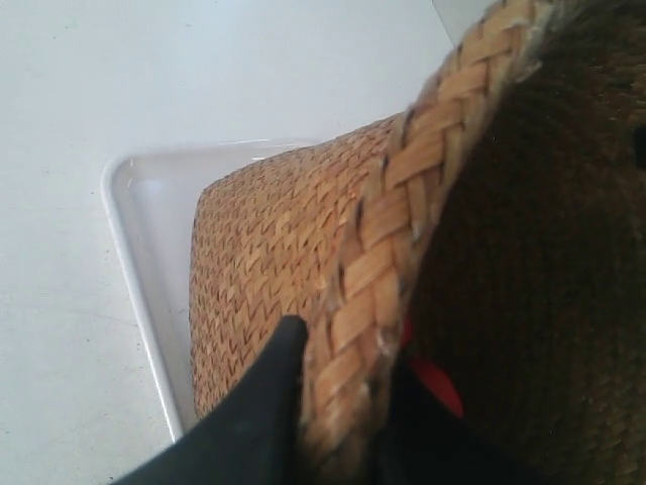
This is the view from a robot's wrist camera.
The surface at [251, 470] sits 6.1cm from the camera.
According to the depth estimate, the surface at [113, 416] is 28.2cm from the camera.
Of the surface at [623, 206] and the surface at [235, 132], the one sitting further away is the surface at [235, 132].
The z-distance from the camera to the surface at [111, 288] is 30.9cm.
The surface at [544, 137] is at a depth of 17.3cm.
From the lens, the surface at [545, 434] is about 17.8cm away.
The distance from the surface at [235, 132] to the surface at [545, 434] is 31.1cm.
